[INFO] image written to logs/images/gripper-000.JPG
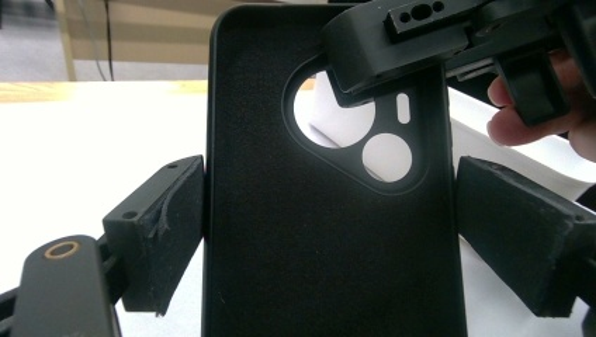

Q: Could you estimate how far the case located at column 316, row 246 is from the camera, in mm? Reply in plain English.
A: Roughly 86 mm.
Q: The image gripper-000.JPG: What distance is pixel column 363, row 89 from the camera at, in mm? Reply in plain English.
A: It's roughly 93 mm from the lens.
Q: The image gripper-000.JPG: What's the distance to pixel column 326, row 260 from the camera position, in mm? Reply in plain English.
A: 85 mm, roughly.
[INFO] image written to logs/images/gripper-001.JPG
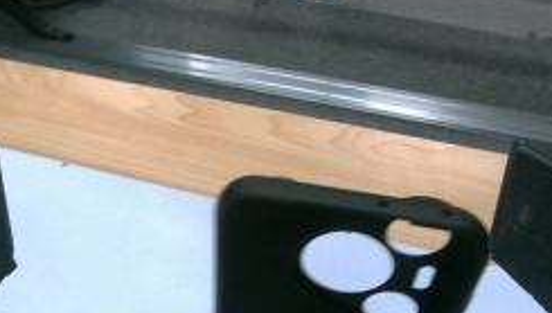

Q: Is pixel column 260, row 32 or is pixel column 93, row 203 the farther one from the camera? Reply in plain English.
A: The farther one is pixel column 260, row 32.
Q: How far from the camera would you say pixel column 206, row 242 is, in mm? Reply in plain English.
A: Looks like 303 mm.
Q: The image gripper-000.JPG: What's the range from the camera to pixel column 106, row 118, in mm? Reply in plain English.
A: About 305 mm.
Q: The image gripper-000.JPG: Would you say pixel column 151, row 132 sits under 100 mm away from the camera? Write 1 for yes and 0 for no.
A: 0
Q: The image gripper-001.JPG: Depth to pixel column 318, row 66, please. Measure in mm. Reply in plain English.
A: Around 1344 mm.
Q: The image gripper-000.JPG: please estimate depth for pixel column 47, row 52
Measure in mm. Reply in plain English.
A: That's 2032 mm.
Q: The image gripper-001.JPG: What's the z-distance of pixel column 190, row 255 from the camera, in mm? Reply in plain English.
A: About 297 mm from the camera.
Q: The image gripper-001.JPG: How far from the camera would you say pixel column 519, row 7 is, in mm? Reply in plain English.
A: I'd estimate 1495 mm.
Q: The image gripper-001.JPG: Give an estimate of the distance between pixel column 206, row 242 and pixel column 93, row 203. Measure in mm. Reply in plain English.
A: Best guess: 83 mm.
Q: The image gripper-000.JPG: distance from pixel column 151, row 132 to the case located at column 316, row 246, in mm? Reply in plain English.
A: Roughly 270 mm in a straight line.
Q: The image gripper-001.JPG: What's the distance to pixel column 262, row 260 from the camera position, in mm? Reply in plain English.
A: About 154 mm.
